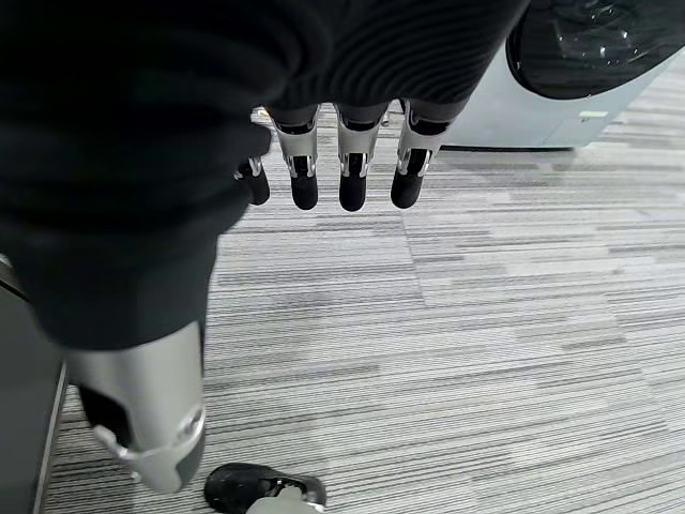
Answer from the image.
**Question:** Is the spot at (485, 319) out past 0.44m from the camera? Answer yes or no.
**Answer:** yes

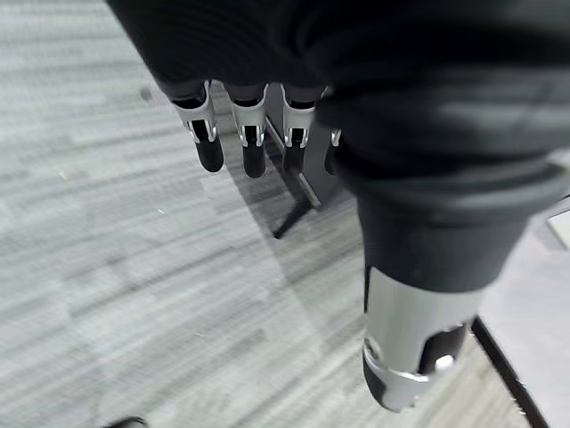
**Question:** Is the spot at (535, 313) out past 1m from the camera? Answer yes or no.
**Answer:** no

